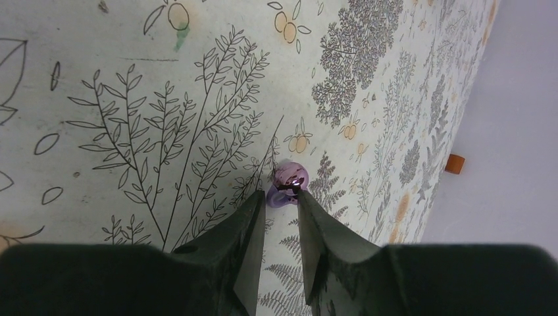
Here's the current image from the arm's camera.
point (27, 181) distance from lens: 78 millimeters
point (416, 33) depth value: 256 millimeters
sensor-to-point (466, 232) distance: 482 millimeters
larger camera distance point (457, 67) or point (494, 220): Point (494, 220)
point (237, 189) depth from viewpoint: 139 millimeters
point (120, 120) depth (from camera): 92 millimeters
